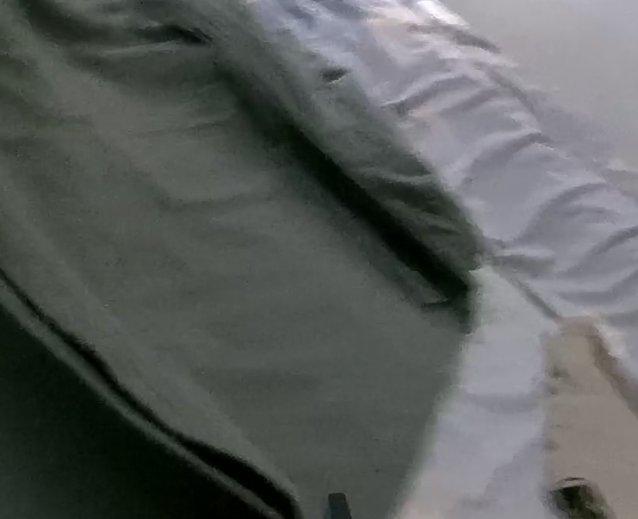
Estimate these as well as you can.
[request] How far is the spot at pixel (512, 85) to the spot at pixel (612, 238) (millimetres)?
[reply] Roughly 431 mm
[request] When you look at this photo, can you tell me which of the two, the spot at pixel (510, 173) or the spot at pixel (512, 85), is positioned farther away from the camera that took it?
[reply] The spot at pixel (512, 85)
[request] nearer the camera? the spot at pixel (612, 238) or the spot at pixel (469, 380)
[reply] The spot at pixel (469, 380)
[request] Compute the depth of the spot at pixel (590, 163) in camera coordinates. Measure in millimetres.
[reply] Roughly 1102 mm
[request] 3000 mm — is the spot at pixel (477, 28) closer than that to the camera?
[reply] Yes
